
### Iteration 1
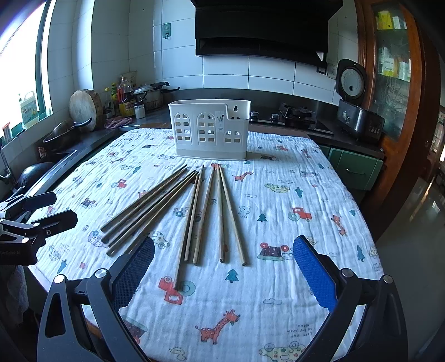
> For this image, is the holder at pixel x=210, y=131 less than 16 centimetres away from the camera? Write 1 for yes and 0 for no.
0
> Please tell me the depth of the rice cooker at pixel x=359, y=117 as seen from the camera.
roughly 64.1 centimetres
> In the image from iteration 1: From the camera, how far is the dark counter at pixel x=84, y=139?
roughly 71.0 centimetres

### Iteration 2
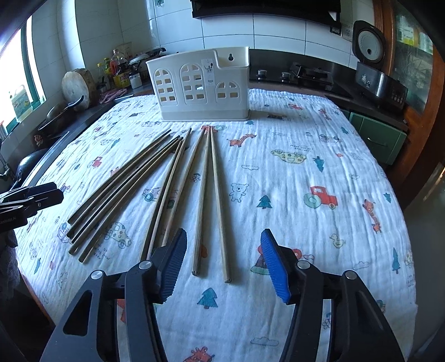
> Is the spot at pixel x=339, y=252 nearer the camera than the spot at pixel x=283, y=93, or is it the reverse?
the spot at pixel x=339, y=252

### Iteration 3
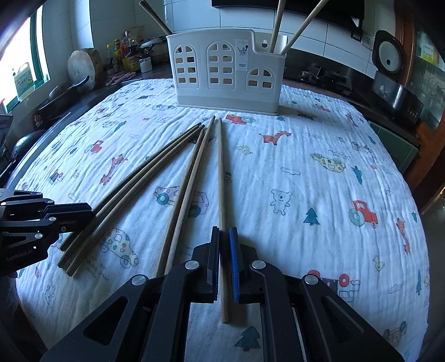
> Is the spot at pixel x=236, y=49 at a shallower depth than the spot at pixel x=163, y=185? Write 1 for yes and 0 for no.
0
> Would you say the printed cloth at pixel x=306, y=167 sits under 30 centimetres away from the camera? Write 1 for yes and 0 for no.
1
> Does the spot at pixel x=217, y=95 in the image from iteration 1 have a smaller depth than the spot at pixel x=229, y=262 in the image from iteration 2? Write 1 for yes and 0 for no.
0

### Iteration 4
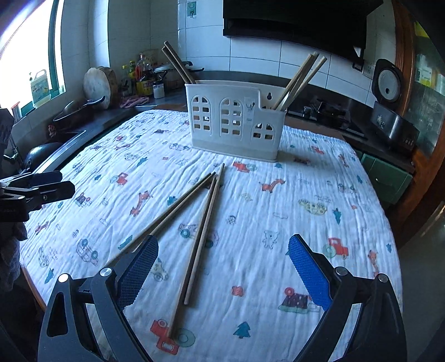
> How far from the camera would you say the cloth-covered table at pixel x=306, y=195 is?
roughly 25.7 centimetres
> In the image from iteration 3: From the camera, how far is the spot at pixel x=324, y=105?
roughly 31.5 centimetres
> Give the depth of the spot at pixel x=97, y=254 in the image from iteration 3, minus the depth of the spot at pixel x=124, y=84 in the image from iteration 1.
-71.1 centimetres
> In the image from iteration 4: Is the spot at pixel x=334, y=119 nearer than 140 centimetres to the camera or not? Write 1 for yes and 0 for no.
1
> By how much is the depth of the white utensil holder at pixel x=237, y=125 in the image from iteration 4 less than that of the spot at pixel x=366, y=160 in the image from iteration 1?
35.2 centimetres
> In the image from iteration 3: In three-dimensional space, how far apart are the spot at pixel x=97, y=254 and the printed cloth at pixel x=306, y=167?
roughly 22.7 centimetres
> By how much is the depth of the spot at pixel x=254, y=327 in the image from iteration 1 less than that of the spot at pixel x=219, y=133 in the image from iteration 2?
13.8 centimetres
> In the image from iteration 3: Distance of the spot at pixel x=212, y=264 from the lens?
roughly 7.8 centimetres
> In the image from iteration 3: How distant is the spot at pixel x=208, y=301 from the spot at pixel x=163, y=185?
roughly 12.0 centimetres
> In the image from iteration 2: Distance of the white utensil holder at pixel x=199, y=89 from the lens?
roughly 26.7 centimetres
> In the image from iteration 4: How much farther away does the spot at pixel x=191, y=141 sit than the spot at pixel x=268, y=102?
roughly 6.0 centimetres
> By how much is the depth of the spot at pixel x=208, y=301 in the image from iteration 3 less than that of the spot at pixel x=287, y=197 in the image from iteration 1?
23.9 centimetres
